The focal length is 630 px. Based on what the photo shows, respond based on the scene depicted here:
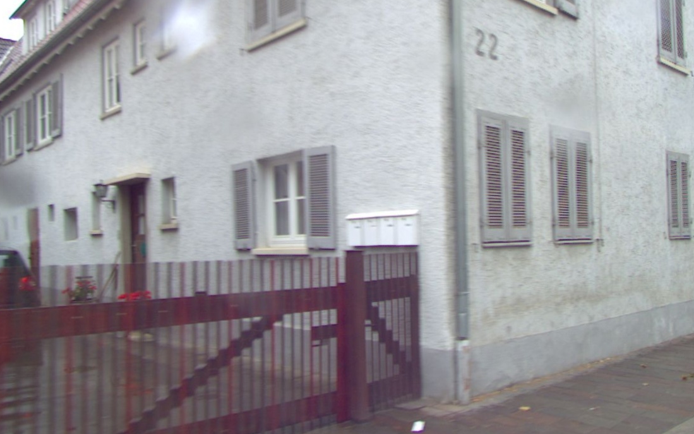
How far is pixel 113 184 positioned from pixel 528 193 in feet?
25.7

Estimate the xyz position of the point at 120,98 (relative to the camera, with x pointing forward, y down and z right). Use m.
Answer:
(11.16, -2.06, -4.09)

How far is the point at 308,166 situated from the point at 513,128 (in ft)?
7.27

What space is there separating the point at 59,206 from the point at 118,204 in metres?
3.27

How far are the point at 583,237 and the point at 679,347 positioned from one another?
2855 millimetres

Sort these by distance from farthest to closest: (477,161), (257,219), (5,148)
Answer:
(5,148)
(257,219)
(477,161)

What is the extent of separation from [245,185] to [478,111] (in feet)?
10.7

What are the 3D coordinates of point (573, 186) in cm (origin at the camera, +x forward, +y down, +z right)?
(723, -33, 255)

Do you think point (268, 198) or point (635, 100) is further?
point (635, 100)

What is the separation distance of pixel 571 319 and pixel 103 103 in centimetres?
914

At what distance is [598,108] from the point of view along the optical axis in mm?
7735

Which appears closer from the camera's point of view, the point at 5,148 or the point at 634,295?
the point at 634,295

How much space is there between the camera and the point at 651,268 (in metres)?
8.68

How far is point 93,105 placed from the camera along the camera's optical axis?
12180 mm

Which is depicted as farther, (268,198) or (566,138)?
(268,198)

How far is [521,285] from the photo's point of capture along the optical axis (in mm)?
6416

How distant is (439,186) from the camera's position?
569cm

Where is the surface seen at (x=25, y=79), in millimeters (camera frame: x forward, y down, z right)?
(15697, -3384, -8216)

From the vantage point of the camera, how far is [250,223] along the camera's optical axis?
26.0 ft

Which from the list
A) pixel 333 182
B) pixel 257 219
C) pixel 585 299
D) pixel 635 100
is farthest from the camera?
pixel 635 100

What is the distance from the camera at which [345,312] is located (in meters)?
5.08

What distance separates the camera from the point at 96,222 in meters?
12.2

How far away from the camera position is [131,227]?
11148 mm
